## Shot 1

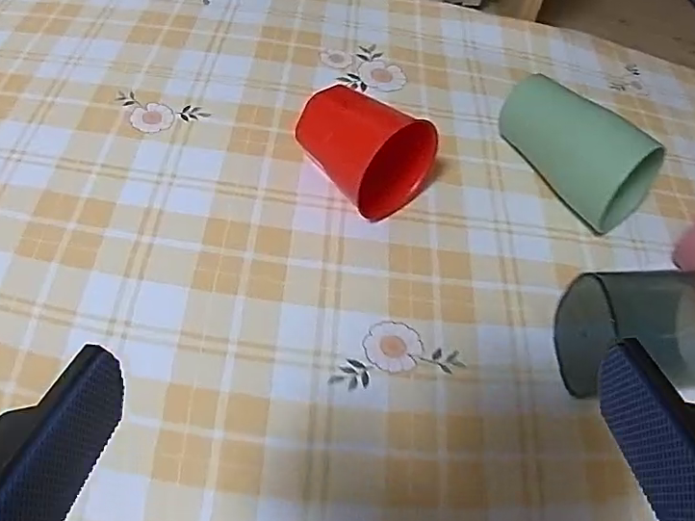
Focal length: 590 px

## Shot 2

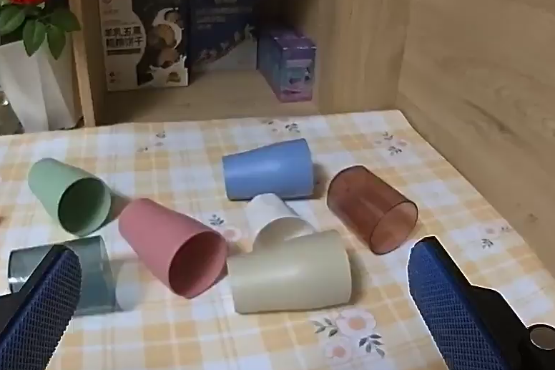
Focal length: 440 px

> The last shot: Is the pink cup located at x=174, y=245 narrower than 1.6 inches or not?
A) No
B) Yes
A) No
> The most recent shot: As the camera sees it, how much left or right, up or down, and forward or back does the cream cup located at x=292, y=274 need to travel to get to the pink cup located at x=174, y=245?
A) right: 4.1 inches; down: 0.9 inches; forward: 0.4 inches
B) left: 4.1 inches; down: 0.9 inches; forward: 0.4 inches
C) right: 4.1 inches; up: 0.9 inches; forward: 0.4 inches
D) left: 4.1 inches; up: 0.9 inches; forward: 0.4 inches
D) left: 4.1 inches; up: 0.9 inches; forward: 0.4 inches
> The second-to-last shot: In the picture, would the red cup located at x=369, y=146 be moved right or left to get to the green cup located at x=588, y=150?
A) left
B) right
B) right
